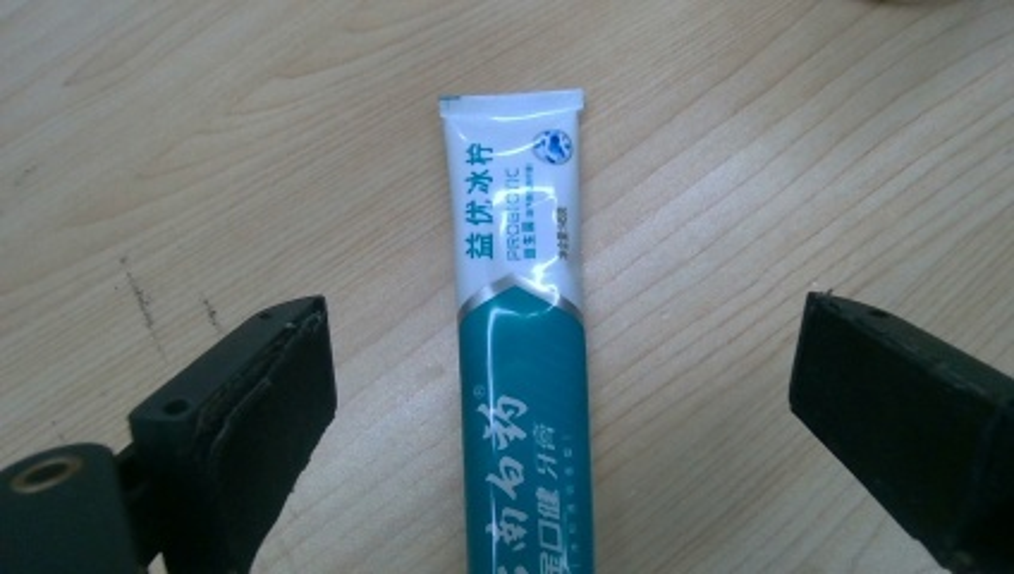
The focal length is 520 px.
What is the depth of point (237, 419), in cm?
6.6
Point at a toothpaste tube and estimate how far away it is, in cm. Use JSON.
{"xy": [508, 132], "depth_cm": 16.0}
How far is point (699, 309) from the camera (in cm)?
15.4
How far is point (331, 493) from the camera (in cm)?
15.7
